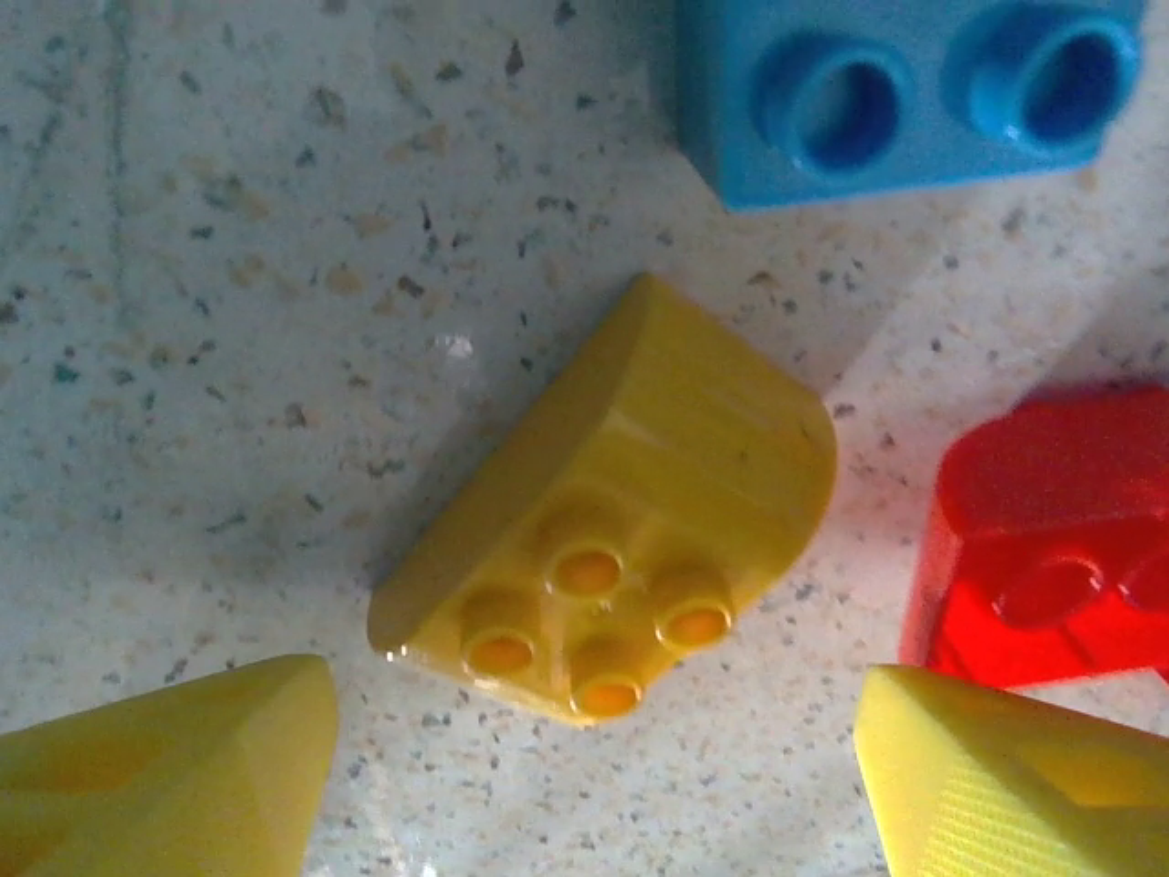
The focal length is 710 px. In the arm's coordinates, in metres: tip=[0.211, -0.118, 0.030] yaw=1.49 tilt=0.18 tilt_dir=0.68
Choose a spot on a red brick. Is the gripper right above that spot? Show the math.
Red brick: pixel (1060, 567)
Going straight down, the gripper lands at: (594, 698)
Error right in the picture: about 0.056 m
Error up in the picture: about 0.021 m
Picture right, in the arm's axes = (cos(yaw), sin(yaw)) = (cos(1.49), sin(1.49)) = (0.081, 0.997)
Picture up, in the arm's axes = (-sin(yaw), cos(yaw)) = (-0.997, 0.081)
Move = error right * picture right + error up * picture up = 0.056 * (0.081, 0.997) + 0.021 * (-0.997, 0.081) = (-0.016, 0.058) m
Goal = tip + move = (0.211, -0.118) + (-0.016, 0.058) = (0.195, -0.060) m
Distance to move = sqrt((-0.016)^2 + 0.058^2) = 0.060 m
Lined up (within 0.02 m)? 0.060 >= 0.02, so no
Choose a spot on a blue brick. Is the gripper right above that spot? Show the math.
Blue brick: pixel (914, 92)
Going straight down, the gripper lands at: (594, 698)
Error right in the picture: about 0.022 m
Error up in the picture: about 0.072 m
Picture right, in the arm's axes = (cos(yaw), sin(yaw)) = (cos(1.49), sin(1.49)) = (0.081, 0.997)
Picture up, in the arm's axes = (-sin(yaw), cos(yaw)) = (-0.997, 0.081)
Move = error right * picture right + error up * picture up = 0.022 * (0.081, 0.997) + 0.072 * (-0.997, 0.081) = (-0.070, 0.028) m
Goal = tip + move = (0.211, -0.118) + (-0.070, 0.028) = (0.141, -0.090) m
Distance to move = sqrt((-0.070)^2 + 0.028^2) = 0.075 m
Lined up (within 0.02 m)? 0.075 >= 0.02, so no
